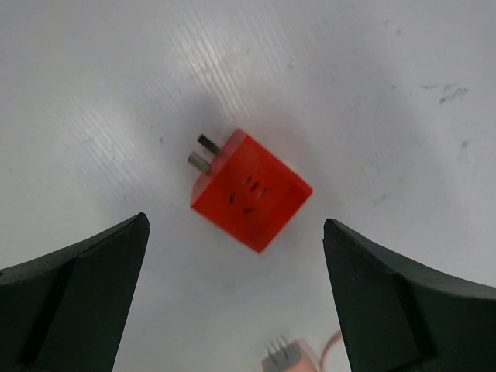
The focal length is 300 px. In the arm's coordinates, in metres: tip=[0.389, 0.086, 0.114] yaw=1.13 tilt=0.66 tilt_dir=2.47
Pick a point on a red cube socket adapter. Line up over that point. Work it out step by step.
Red cube socket adapter: at (246, 191)
Spot straight below the gripper: (225, 198)
Offset right in the image: about 0.014 m
Offset up in the image: about 0.004 m
Image right, in the arm's axes = (cos(yaw), sin(yaw)) = (cos(1.13), sin(1.13)) = (0.427, 0.904)
Image up, in the arm's axes = (-sin(yaw), cos(yaw)) = (-0.904, 0.427)
Move = offset right * image right + offset up * image up = 0.014 * (0.427, 0.904) + 0.004 * (-0.904, 0.427) = (0.002, 0.014) m
Goal = tip + move = (0.389, 0.086) + (0.002, 0.014) = (0.391, 0.100) m
Length of the move = sqrt(0.002^2 + 0.014^2) = 0.014 m
Lined up before the move (within 0.02 m)? 0.014 < 0.02, so yes
